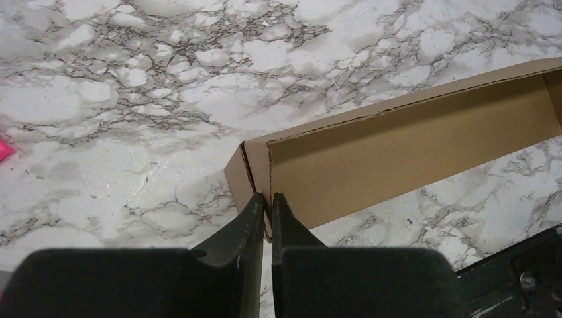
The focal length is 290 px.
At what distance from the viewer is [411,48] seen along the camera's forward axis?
422 millimetres

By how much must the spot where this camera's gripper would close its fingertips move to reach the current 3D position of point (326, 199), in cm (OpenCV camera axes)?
(3.4, 0.4, 2.9)

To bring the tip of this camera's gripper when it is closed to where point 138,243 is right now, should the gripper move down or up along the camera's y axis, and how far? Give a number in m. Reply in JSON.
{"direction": "down", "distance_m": 0.070}

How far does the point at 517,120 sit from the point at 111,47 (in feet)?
1.32

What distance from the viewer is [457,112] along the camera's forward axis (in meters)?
0.21

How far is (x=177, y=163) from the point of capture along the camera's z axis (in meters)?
0.33

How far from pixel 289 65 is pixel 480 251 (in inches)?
15.34

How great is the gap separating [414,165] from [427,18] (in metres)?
0.35

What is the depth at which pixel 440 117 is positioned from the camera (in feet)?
0.66

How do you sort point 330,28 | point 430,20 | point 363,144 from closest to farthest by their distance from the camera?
1. point 363,144
2. point 330,28
3. point 430,20

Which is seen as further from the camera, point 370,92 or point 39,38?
point 370,92

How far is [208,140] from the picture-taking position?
0.34m

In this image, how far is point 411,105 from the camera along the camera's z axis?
0.19m

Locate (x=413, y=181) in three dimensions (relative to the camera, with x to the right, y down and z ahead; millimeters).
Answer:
(88, 13, 195)

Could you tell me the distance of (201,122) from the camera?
0.34 meters

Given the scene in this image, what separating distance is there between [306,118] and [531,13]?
459mm

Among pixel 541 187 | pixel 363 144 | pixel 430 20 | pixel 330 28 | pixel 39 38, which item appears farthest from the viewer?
pixel 541 187

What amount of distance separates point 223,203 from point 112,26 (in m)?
0.24

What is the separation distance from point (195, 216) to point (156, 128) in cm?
10.9

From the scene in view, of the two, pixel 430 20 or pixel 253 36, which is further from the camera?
pixel 430 20

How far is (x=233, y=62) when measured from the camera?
354 mm

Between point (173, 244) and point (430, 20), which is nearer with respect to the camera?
point (173, 244)

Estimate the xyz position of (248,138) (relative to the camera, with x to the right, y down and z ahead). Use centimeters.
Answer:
(-4.3, -3.0, 35.2)

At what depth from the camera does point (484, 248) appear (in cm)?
42.6

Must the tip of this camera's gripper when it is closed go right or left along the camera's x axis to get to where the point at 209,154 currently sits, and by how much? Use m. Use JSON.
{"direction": "left", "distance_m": 0.080}

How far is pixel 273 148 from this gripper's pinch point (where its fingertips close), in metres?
0.04

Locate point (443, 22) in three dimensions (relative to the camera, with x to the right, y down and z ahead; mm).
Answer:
(247, -217, 441)
